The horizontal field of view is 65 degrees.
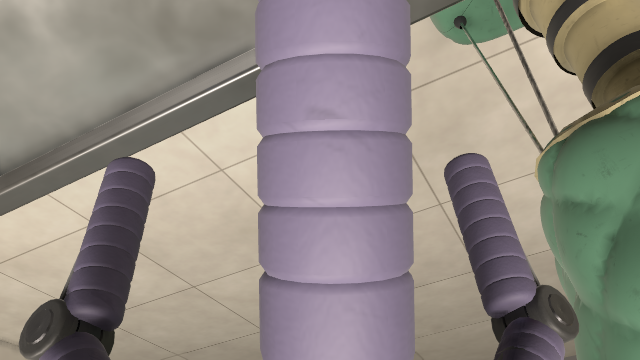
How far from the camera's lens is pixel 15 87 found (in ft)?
1.190

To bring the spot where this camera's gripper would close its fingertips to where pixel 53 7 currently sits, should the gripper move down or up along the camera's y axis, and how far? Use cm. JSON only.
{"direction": "up", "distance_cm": 8.7}

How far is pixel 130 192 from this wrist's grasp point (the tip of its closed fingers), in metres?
0.054

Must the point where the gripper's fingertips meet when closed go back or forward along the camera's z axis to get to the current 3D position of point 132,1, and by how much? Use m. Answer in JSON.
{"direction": "forward", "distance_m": 0.188}

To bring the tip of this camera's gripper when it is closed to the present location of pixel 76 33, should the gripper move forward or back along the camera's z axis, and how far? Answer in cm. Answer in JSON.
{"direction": "forward", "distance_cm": 20.3}

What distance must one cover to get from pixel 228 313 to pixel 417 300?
0.975 metres

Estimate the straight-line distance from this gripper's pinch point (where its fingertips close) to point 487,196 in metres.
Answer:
0.058

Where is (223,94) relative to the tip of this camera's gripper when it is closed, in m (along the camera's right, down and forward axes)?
(-0.063, -0.036, 0.217)

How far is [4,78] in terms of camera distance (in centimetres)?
35.6

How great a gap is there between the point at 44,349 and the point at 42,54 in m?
0.296

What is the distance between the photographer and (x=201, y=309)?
8.242ft

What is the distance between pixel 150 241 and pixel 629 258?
190.5 centimetres

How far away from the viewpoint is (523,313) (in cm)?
12.0

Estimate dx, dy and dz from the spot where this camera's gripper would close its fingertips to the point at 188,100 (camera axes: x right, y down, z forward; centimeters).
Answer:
(-8.8, -3.3, 22.1)

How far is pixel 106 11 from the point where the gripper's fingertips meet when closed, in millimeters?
249

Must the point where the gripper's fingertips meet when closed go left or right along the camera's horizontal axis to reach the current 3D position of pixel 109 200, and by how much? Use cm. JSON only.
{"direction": "left", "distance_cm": 5.1}

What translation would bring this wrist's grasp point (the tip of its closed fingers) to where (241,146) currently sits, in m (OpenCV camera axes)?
(-0.254, -0.087, 1.512)

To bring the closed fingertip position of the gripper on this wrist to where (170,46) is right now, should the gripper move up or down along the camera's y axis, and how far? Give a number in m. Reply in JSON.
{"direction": "up", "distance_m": 0.069}

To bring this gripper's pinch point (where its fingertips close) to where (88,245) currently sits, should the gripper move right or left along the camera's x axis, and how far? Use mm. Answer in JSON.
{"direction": "left", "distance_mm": 53}

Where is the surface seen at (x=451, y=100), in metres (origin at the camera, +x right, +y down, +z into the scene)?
(0.406, -0.245, 1.537)
